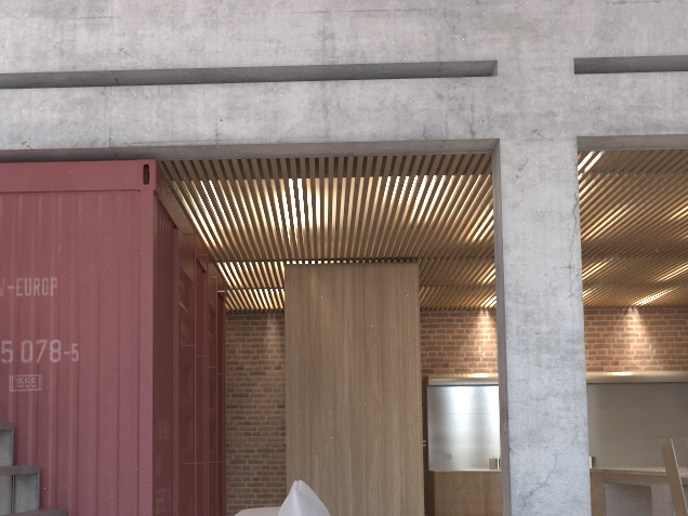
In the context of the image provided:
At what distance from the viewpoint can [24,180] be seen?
22.2 ft

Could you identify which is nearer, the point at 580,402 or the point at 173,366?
the point at 580,402

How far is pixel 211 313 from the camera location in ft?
33.1

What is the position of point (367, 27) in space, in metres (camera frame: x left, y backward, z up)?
(-0.15, -6.92, 1.60)

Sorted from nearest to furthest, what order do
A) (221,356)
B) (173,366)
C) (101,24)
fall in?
1. (101,24)
2. (173,366)
3. (221,356)

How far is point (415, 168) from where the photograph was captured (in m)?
7.40

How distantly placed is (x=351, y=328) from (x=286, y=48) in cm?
421

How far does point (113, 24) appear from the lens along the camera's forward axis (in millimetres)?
6902

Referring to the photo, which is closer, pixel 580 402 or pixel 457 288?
pixel 580 402

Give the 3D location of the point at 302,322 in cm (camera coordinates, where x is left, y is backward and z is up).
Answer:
(46, -1041, -71)

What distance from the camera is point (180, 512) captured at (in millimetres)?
7594

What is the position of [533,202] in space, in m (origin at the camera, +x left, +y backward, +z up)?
(-1.30, -6.68, 0.37)

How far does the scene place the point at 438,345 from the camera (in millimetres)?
14391

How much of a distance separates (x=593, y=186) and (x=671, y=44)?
1429mm

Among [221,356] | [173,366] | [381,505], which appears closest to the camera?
[173,366]

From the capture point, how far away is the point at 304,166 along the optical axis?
23.9 feet

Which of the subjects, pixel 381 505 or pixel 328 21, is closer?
pixel 328 21

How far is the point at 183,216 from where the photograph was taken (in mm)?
8212

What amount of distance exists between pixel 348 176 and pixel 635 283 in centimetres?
636

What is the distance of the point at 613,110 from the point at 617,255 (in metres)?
4.29

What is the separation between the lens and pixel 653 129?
6.80 m

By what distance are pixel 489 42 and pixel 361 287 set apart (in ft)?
13.5

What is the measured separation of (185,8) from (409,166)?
1.99 m
